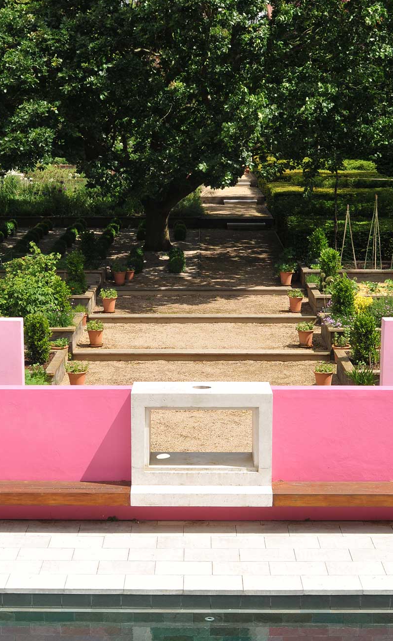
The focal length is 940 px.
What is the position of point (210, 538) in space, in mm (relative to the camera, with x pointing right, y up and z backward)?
(128, -2054, -8720)

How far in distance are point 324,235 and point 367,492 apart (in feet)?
38.1

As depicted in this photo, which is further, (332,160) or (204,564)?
(332,160)

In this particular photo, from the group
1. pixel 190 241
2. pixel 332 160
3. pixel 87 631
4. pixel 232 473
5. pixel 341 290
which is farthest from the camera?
pixel 190 241

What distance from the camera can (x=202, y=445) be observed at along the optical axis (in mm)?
11082

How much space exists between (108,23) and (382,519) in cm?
1207

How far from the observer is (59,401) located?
8.98m

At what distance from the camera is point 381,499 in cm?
878

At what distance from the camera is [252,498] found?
28.9ft

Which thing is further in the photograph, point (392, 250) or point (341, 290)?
point (392, 250)

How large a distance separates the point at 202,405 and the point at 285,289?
35.0 ft

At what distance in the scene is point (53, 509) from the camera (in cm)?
908

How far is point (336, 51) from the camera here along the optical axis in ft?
61.8

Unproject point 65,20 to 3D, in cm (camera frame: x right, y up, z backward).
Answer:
(-251, 573, -1837)

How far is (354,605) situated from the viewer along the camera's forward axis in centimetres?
758

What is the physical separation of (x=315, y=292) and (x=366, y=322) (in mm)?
4441

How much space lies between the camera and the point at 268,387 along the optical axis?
896cm

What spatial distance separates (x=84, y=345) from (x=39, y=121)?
5.05 metres

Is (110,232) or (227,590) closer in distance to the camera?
(227,590)

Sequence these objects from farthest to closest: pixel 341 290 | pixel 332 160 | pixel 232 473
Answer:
pixel 332 160
pixel 341 290
pixel 232 473

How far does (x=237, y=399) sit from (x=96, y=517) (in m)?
1.87

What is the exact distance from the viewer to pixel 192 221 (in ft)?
86.3

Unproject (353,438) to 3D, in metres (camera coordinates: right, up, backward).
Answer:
(1.54, -1.15, -9.11)
